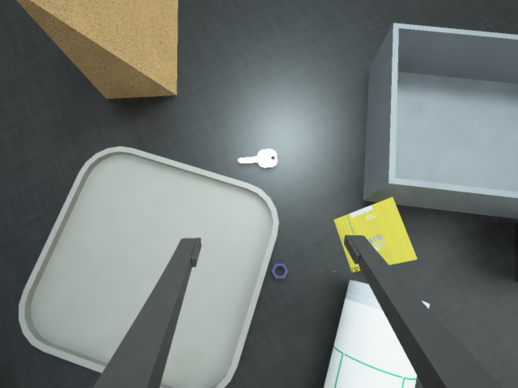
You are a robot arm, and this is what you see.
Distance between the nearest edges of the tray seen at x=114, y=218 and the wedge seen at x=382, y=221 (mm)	52 mm
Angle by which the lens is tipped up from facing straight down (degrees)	14°
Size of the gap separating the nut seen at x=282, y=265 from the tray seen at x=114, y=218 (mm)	4 mm
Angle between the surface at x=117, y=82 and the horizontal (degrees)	90°
